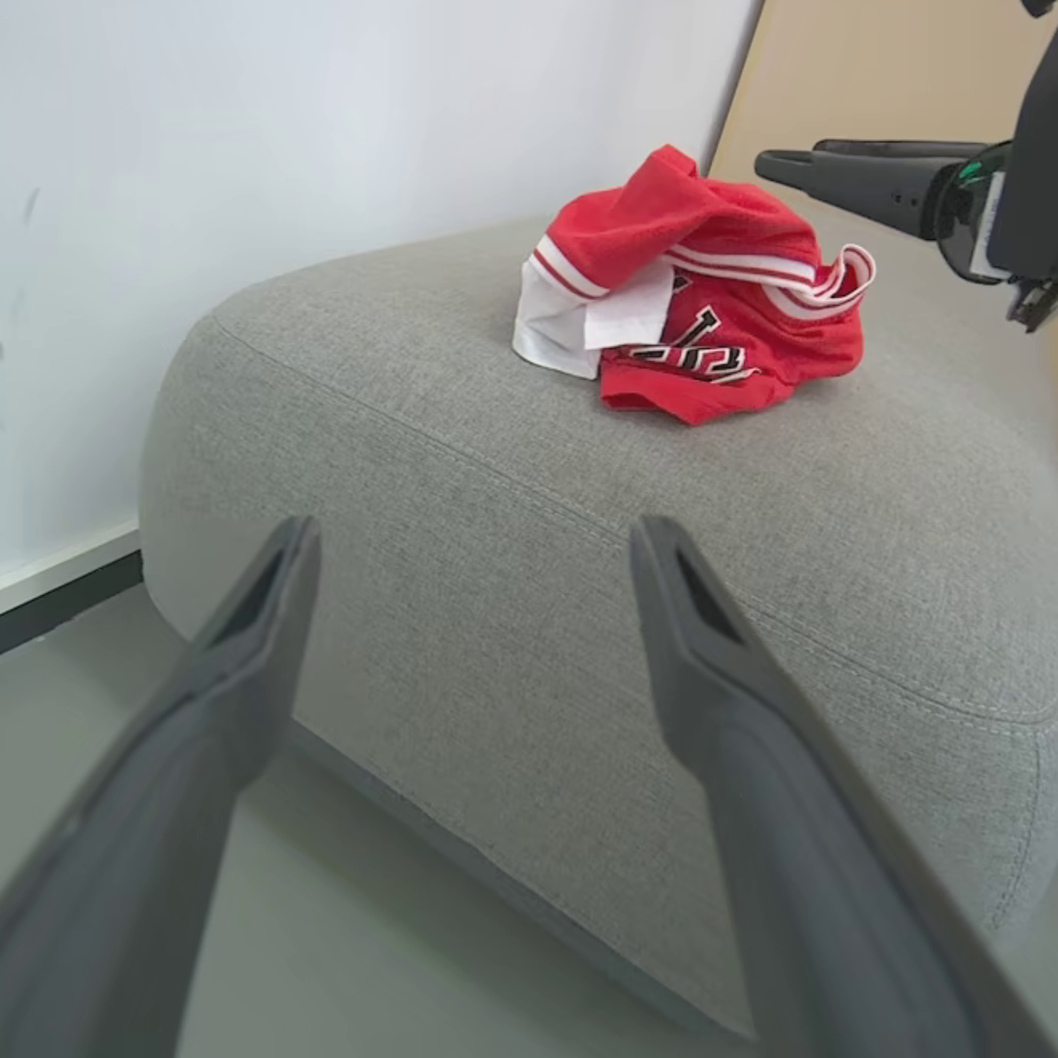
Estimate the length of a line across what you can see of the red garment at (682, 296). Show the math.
True size: about 18.3 cm
Opposite edges: (552, 222), (828, 379)
Size in the image = sqrt((828 - 552)^2 + (379 - 222)^2) = 318 px
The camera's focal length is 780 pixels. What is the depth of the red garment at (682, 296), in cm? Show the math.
Depth = focal length * true size / size in the image = 780 * 18.3 / 318 = 44.9 cm
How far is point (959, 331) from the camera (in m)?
0.681
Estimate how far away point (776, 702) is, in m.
0.088
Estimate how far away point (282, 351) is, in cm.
44.4
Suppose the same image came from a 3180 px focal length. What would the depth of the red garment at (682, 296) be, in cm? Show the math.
Depth = focal length * true size / size in the image = 3180 * 18.3 / 318 = 183.0 cm
